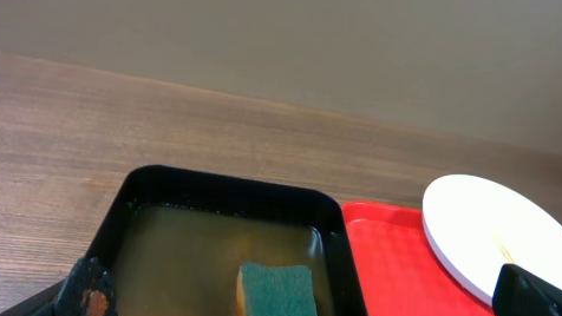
Operator: Please compare the spot at pixel 159,291 and the spot at pixel 10,104 and say which is nearer to the camera.
A. the spot at pixel 159,291
B. the spot at pixel 10,104
Robot: A.
Operator: What's the depth to the spot at pixel 431,239?
A. 0.64 m
B. 0.36 m
C. 1.16 m
D. 0.20 m
Robot: B.
Operator: Camera-to-spot at pixel 313,77 range?
A. 0.28 m
B. 0.13 m
C. 0.60 m
Robot: C.
